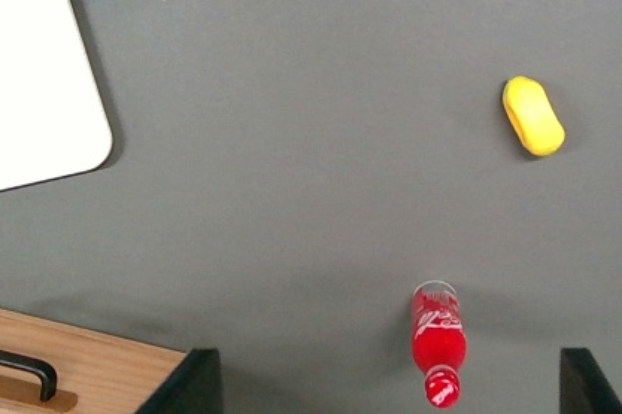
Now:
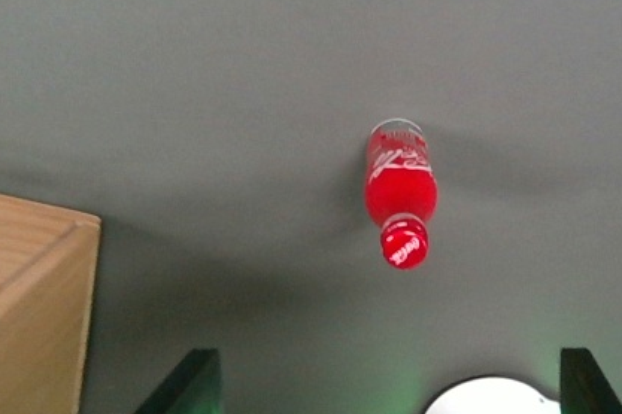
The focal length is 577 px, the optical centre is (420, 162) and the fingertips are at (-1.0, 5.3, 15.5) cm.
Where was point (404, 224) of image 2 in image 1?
[442, 373]
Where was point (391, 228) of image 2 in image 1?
[432, 377]
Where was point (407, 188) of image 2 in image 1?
[444, 344]
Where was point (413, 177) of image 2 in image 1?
[448, 335]
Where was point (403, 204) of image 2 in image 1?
[441, 358]
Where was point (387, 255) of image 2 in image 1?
[429, 397]
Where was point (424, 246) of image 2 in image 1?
[457, 391]
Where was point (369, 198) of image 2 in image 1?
[415, 350]
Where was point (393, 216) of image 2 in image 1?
[433, 367]
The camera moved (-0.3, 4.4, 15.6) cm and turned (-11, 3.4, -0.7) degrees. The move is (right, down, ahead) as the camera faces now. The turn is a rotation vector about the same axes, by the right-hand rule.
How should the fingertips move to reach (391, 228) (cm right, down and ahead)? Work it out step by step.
In image 1: (432, 377)
Lens distortion: small
Corrected for the turn = (432, 377) rotated by (11, -3.4, 0.7) degrees = (396, 258)
Parallax in y = 258 - 228 = 30 px
Pixels from centre = 258 - 162 = 96 px
Depth = (focal length * move down - pixels from centre * move ahead) / parallax = (577 * 4.4 - 96 * 15.6) / 30 = (2538.8 - 1497.6) / 30 = 1041.2 / 30 = 34.7 cm
Right of the camera = (x - centre x) * depth / focal length = (391 - 420) * 34.7 / 577 = -1.7 cm
Down from the camera = (y - centre y) * depth / focal length = (228 - 162) * 34.7 / 577 = 4.0 cm
From the fingertips = (right, down, depth) - fingertips = (-1.7, 4.0, 34.7) - (-1.0, 5.3, 15.5) = (-0.7, -1.3, 19.2) cm
Between the fingers? no
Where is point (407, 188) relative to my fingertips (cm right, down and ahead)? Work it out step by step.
In image 1: (444, 344)
Lens distortion: small
Corrected for the turn = (444, 344) rotated by (11, -3.4, 0.7) degrees = (408, 228)
Parallax in y = 228 - 188 = 40 px
Pixels from centre = 228 - 162 = 66 px
Depth = (focal length * move down - pixels from centre * move ahead) / parallax = (577 * 4.4 - 66 * 15.6) / 40 = (2538.8 - 1029.6) / 40 = 1509.2 / 40 = 37.7 cm
Right of the camera = (x - centre x) * depth / focal length = (407 - 420) * 37.7 / 577 = -0.8 cm
Down from the camera = (y - centre y) * depth / focal length = (188 - 162) * 37.7 / 577 = 1.7 cm
From the fingertips = (right, down, depth) - fingertips = (-0.8, 1.7, 37.7) - (-1.0, 5.3, 15.5) = (0.2, -3.6, 22.2) cm
Between the fingers? no
